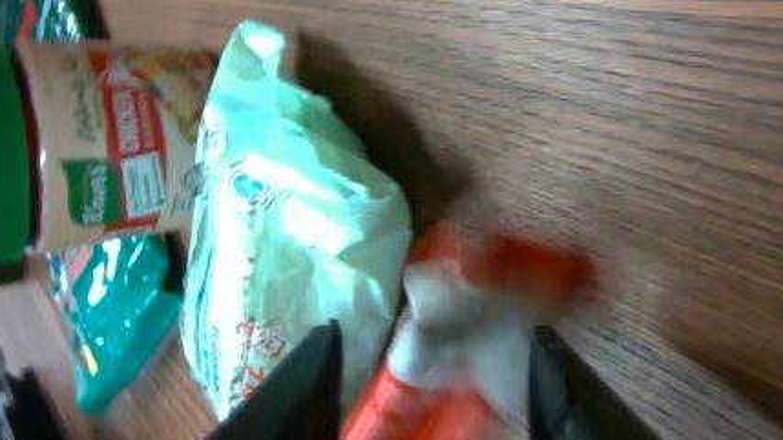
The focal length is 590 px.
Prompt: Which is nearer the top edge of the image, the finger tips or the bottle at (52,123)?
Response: The bottle at (52,123)

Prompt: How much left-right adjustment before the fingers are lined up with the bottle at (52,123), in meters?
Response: Left by 0.105 m

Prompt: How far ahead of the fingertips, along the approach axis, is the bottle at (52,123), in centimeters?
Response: Approximately 7.5 cm

